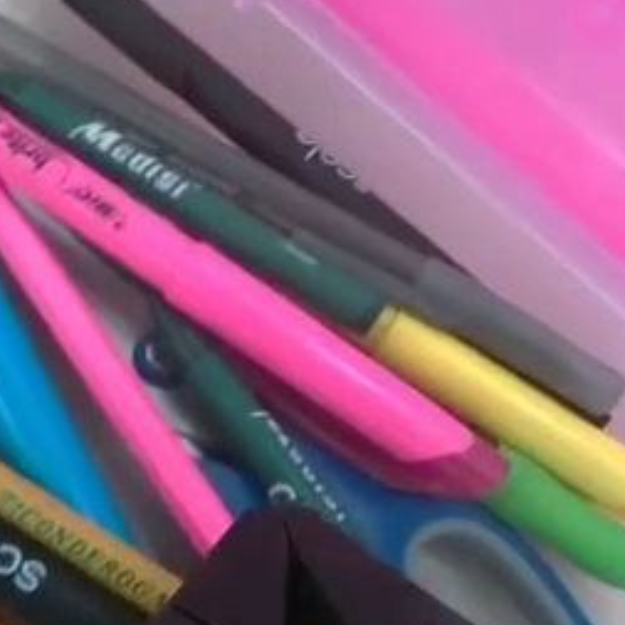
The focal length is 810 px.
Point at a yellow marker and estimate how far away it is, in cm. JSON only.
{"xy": [453, 371], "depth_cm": 13.8}
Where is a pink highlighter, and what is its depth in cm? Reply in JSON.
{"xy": [211, 290], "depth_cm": 13.6}
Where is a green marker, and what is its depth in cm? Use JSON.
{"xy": [238, 418], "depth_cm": 13.6}
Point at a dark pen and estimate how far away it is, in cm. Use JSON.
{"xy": [58, 611], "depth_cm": 11.9}
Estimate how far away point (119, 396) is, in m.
0.135
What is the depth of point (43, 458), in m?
0.130
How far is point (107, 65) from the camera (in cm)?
17.1
